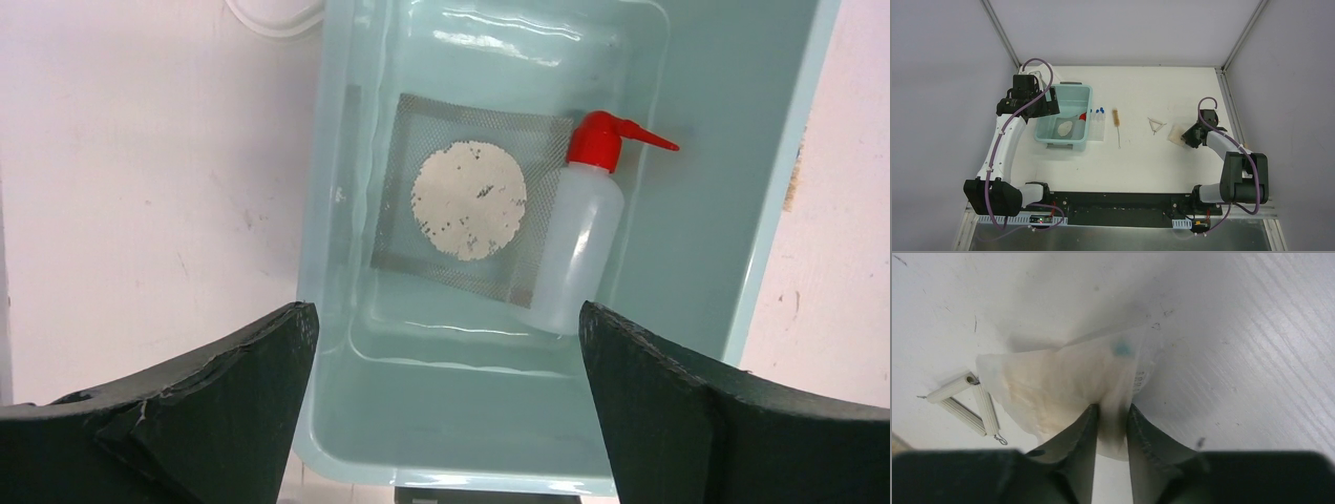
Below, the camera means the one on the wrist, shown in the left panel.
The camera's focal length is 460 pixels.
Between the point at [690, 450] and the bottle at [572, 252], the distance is 9 inches.
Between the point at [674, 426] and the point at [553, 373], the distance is 10 inches.
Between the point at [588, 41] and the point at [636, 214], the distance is 5 inches.
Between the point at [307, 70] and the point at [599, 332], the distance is 11 inches.
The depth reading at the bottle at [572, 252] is 12 inches.
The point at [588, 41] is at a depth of 13 inches.
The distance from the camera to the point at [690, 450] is 3 inches.
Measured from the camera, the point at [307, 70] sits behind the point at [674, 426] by 9 inches.
